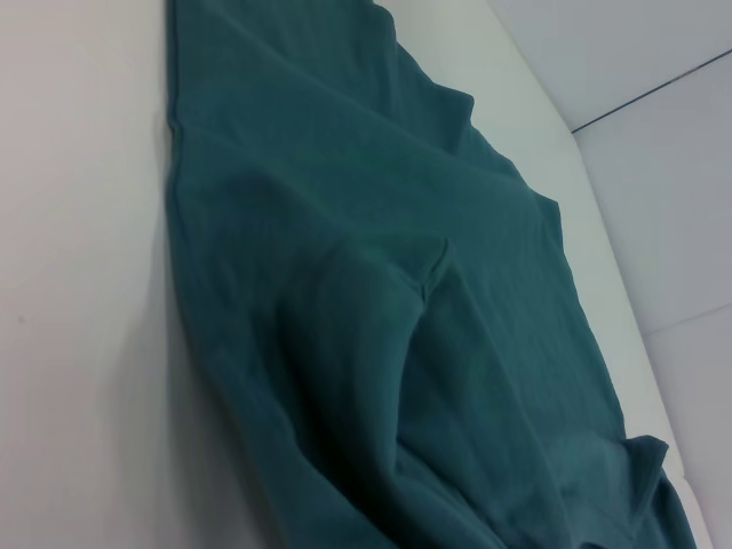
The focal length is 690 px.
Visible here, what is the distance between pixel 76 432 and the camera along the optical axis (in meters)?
0.174

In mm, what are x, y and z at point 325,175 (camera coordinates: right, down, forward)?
(-16, -50, 336)

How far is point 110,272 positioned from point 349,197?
0.165 metres

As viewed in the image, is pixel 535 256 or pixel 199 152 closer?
pixel 199 152

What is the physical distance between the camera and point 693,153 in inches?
39.04

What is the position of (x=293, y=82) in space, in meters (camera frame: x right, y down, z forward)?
(-0.032, -0.097, 0.346)

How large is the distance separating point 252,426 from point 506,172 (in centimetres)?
45.4

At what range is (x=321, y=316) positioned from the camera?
0.845ft

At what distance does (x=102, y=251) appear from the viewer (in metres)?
0.204

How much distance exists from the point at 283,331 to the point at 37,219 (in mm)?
95

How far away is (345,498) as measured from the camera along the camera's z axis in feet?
0.792

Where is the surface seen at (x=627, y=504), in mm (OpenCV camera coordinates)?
(200, 168, 522)

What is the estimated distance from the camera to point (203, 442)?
0.207 meters

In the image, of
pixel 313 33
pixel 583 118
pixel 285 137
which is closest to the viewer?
pixel 285 137

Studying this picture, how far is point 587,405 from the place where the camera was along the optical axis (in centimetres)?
55.8

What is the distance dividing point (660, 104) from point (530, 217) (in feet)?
1.889

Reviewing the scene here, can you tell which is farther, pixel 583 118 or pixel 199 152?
pixel 583 118

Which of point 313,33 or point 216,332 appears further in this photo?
point 313,33

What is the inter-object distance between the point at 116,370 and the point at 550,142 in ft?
2.752

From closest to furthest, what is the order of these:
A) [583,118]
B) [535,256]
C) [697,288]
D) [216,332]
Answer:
[216,332], [535,256], [697,288], [583,118]

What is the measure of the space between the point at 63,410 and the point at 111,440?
0.015m

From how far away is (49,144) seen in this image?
204 millimetres

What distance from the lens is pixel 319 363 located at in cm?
25.2
